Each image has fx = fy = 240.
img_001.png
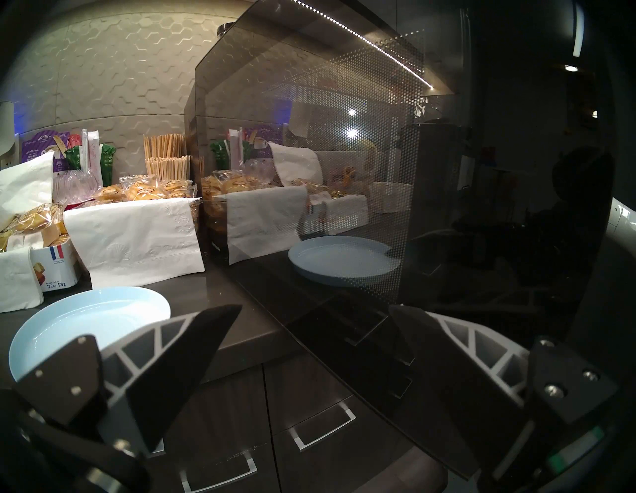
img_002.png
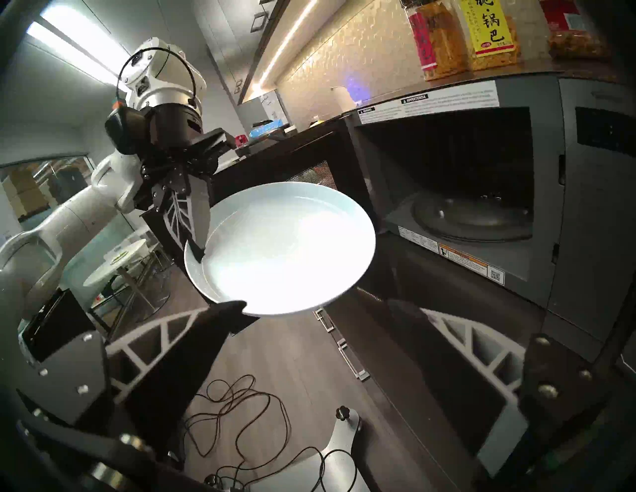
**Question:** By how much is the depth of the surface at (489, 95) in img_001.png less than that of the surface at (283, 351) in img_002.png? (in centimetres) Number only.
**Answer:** 144.2

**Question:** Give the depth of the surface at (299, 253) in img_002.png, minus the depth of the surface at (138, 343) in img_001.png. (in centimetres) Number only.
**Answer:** 17.5

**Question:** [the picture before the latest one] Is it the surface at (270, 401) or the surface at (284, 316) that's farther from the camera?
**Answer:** surface at (270, 401)

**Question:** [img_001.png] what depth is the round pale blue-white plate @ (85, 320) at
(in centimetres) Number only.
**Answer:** 23.8

